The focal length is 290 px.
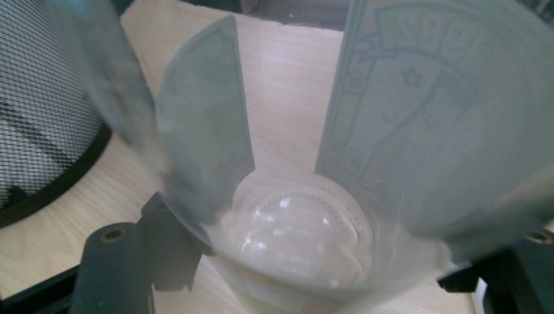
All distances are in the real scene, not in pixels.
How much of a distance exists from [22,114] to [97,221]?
3.63 inches

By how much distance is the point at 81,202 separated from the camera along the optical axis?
0.757 feet

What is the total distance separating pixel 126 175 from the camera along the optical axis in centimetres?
24.3

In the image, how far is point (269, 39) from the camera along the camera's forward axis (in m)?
0.36

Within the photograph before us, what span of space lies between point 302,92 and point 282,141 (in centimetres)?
6.7

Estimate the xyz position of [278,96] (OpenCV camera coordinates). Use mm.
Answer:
(3, -61, 286)

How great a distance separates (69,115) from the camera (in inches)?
9.32

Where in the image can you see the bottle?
(294, 229)

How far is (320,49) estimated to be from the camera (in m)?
0.33

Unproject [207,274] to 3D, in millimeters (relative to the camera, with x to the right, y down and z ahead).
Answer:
(-45, 77, 185)

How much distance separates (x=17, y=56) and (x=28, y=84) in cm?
1.9

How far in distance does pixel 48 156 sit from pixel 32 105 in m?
0.04

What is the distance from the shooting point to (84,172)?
0.25 meters

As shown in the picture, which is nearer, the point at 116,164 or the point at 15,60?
the point at 15,60

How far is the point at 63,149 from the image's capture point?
0.23m

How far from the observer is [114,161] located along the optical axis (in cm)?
25.5

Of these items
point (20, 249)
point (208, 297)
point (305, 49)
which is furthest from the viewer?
point (305, 49)
